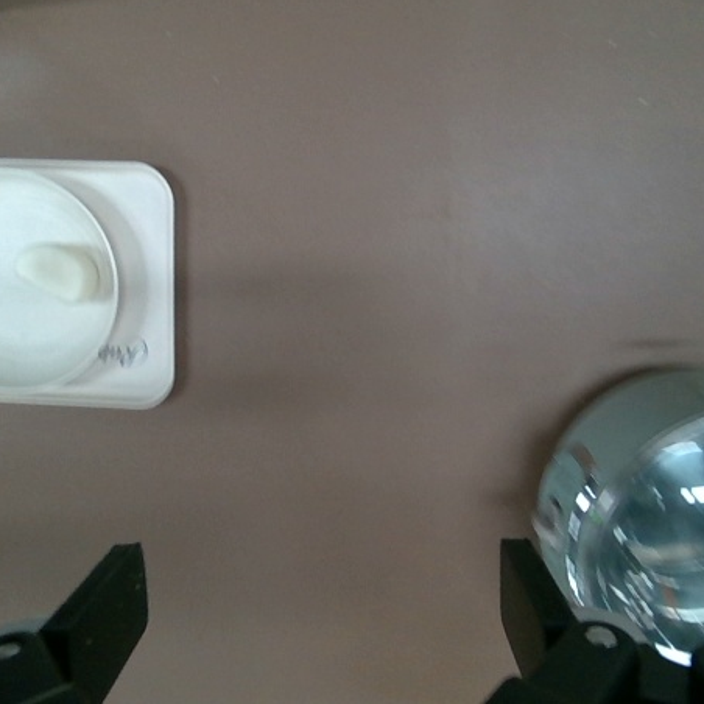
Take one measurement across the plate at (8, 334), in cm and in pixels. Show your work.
Actual size ≈ 20.2 cm
Edge pixels: (10, 170), (10, 387)
Size in pixels = 387 - 170 = 217 px
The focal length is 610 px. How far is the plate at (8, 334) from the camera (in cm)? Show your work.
Distance = focal length × actual size / size in pixels = 610 × 20.2 / 217 = 56.8 cm
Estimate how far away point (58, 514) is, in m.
0.59
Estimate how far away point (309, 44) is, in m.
0.52
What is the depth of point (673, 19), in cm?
49.6
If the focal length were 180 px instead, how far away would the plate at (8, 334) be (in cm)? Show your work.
Distance = focal length × actual size / size in pixels = 180 × 20.2 / 217 = 16.8 cm
